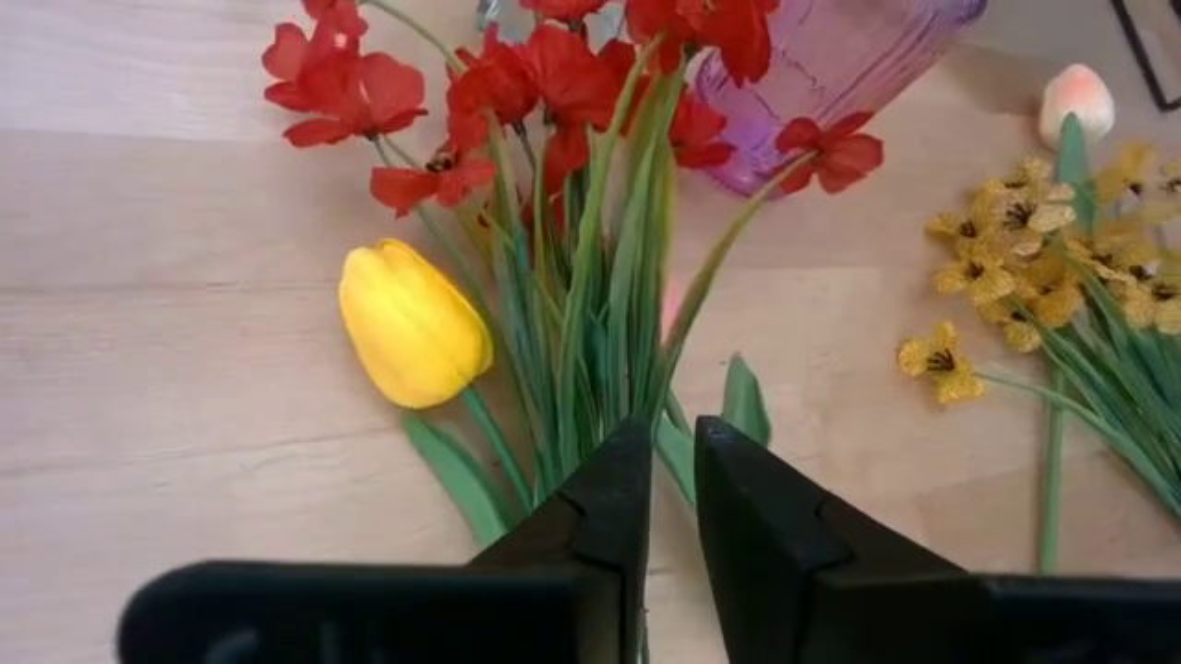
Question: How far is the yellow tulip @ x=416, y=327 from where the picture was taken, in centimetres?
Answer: Roughly 14.6 centimetres

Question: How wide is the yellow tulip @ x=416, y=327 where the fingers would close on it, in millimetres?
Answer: Roughly 30 millimetres

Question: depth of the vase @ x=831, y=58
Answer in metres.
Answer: Roughly 0.190 metres

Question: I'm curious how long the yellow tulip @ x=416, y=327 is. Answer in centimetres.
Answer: Roughly 4.4 centimetres

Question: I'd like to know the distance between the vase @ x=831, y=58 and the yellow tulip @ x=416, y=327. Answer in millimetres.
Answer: Roughly 154 millimetres

